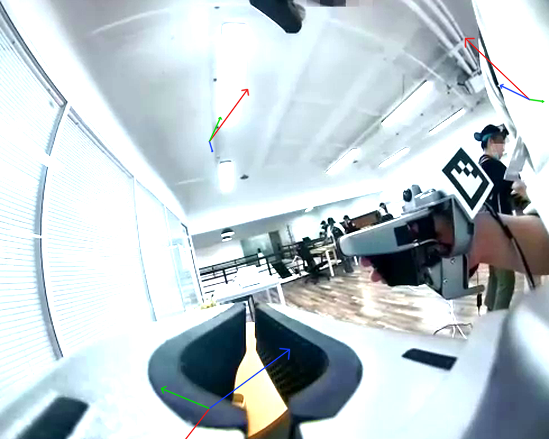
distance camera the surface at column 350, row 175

6.10 meters.

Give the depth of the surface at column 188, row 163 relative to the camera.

3.51 meters.

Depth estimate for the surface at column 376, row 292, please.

2.56 meters.

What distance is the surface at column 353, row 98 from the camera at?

3.12 meters.

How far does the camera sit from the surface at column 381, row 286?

2.72 meters.

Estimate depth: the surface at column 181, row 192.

4.27 meters.

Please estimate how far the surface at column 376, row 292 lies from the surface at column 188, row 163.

4.59 meters.

